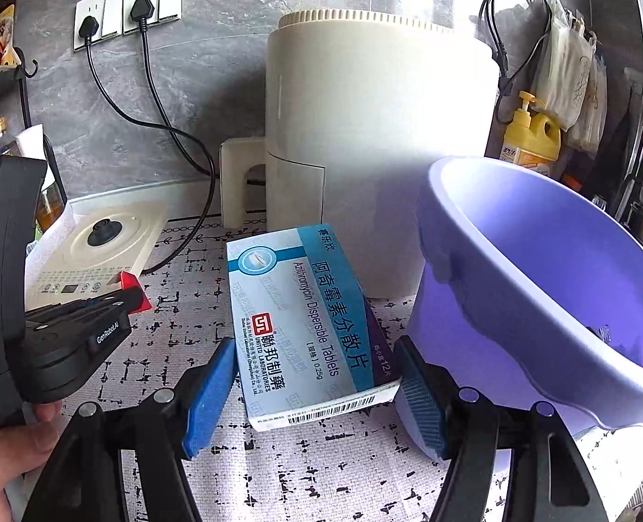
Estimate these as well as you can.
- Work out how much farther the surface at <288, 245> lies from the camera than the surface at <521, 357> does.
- approx. 88 millimetres
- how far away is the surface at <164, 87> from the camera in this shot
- approx. 297 millimetres
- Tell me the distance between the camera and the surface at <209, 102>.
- approx. 329 millimetres
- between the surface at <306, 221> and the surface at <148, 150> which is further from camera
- the surface at <148, 150>
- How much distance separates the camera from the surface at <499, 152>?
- approx. 442 millimetres
